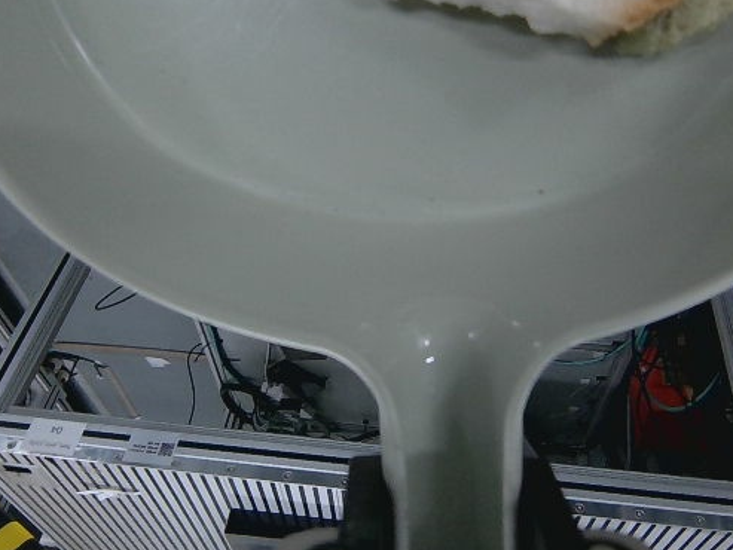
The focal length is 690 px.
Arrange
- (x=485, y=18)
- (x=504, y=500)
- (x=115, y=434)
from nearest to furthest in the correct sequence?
1. (x=504, y=500)
2. (x=485, y=18)
3. (x=115, y=434)

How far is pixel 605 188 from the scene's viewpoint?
0.600 feet

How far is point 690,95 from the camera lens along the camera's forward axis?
6.99 inches

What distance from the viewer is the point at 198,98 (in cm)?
18.4

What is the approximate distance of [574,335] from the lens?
5.54 inches

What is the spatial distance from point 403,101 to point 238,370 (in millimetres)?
1973

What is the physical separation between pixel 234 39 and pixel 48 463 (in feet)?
3.220

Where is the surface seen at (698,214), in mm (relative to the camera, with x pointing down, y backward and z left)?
(-14, -158, -77)

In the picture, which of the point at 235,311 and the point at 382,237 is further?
the point at 382,237

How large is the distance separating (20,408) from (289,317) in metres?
1.037

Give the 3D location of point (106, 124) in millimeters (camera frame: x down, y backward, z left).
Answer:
(-37, -170, 63)

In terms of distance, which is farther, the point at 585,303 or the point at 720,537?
the point at 720,537

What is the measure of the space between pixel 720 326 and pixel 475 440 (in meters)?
1.141

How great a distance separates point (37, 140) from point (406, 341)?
0.293 ft

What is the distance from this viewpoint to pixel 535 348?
0.466ft

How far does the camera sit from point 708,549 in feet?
3.126

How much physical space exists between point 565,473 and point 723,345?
376mm

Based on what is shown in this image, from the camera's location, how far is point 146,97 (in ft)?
0.590

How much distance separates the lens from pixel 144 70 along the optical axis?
0.591 feet

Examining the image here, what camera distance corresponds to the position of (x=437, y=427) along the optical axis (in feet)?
0.463

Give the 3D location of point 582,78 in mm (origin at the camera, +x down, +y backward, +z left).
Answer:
(-53, -181, -58)

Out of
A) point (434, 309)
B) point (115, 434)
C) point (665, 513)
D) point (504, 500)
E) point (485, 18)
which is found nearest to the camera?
point (504, 500)

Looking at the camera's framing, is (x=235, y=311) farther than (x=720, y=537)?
No
